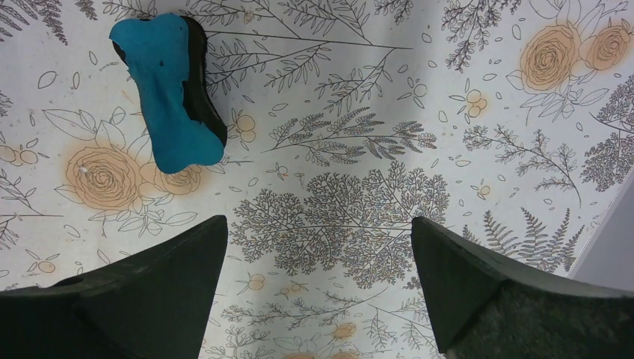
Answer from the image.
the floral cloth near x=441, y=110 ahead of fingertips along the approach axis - 3 inches
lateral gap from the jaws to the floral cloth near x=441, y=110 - Right 3 inches
